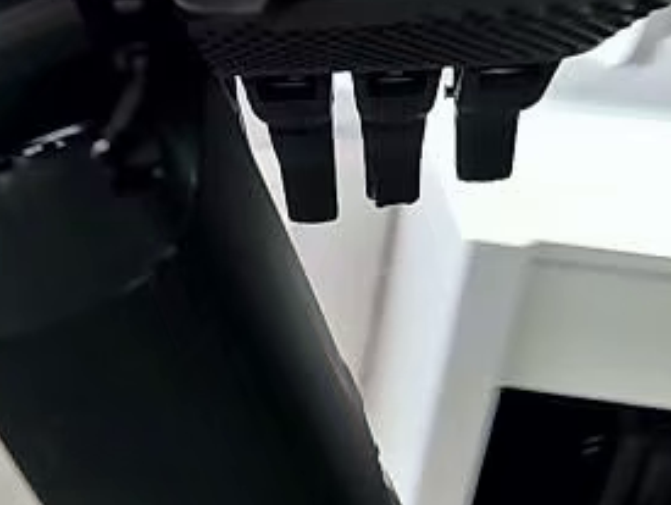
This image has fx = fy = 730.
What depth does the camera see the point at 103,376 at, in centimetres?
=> Looks like 6.5 cm.
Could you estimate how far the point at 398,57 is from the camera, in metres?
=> The camera is 0.086 m from the point at 398,57.
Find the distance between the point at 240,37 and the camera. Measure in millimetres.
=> Somewhere near 73 mm.
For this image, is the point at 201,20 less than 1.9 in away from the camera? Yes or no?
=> no
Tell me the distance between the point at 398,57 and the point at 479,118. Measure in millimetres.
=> 68 mm
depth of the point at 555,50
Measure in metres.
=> Roughly 0.085 m.
